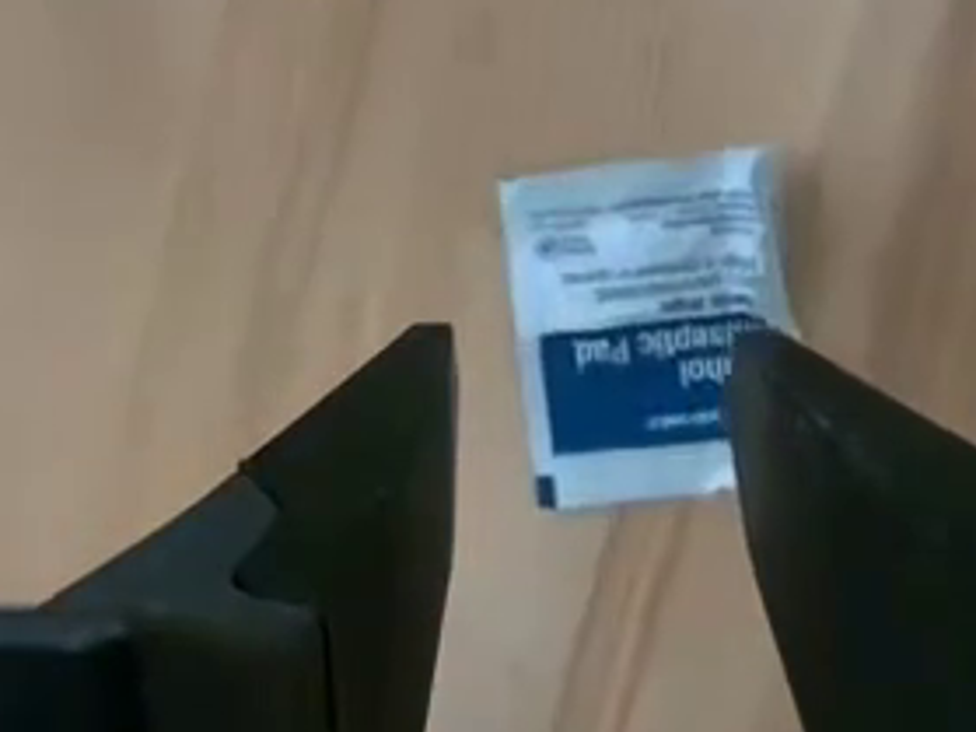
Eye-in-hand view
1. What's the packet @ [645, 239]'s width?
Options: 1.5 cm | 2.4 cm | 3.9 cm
3.9 cm
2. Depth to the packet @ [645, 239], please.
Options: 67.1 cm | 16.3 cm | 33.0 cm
16.3 cm
